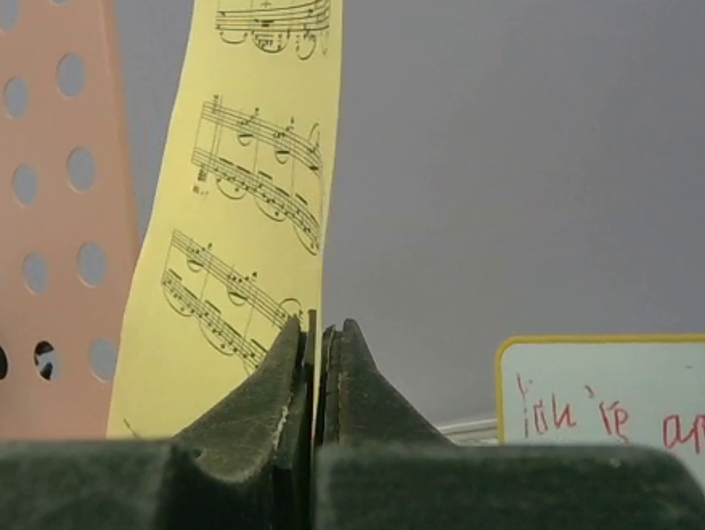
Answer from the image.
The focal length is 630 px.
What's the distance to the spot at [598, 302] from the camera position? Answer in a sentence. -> Relative to the camera, the spot at [598, 302] sits at a depth of 0.784 meters.
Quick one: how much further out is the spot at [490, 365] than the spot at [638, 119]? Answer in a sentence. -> Along the depth axis, the spot at [490, 365] lies beyond the spot at [638, 119] by 0.186 meters.
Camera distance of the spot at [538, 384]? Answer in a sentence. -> The spot at [538, 384] lies at roughly 0.611 meters from the camera.
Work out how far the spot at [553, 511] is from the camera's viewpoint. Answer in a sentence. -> In this image, the depth of the spot at [553, 511] is roughly 0.033 meters.
